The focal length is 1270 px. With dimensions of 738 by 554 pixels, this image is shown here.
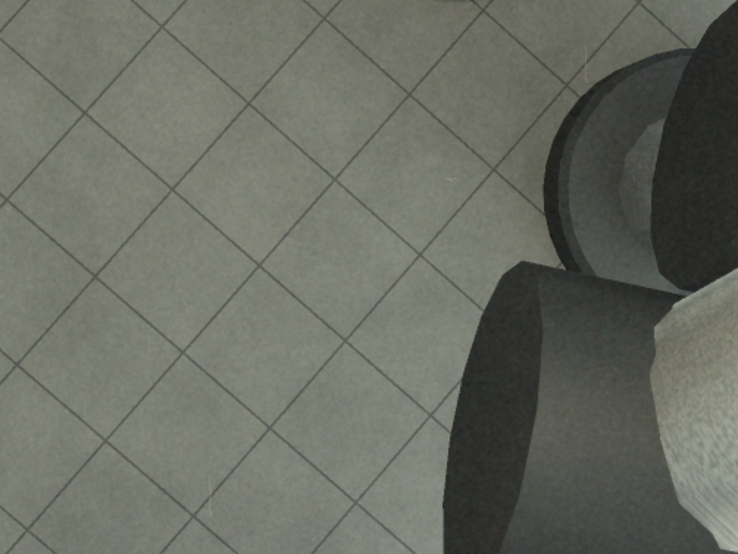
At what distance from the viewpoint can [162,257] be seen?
0.615 m

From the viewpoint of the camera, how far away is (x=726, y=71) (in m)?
0.452

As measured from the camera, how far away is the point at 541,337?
0.361 m

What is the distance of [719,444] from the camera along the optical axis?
34.1 centimetres

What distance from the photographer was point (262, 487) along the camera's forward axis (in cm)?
62.4

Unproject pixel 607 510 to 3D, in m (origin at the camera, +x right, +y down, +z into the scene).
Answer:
(0.065, 0.064, 0.354)

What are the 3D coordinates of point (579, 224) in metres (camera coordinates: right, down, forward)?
(0.100, -0.025, 0.603)

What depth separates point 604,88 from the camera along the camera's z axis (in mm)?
605

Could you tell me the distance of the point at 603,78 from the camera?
63.3cm

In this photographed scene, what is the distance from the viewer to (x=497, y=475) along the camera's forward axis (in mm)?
378

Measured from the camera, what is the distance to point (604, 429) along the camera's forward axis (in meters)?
0.353
